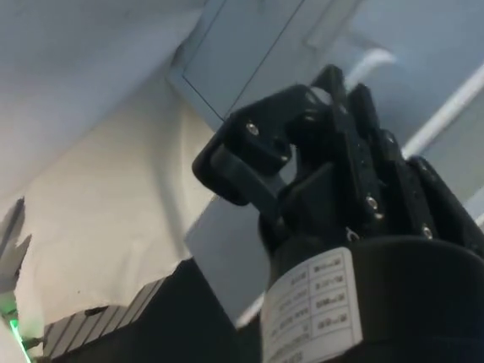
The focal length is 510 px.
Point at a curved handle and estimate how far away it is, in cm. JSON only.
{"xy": [344, 2], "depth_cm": 45.4}
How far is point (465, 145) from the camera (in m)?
0.41
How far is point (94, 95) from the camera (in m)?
0.51
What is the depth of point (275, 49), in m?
0.50
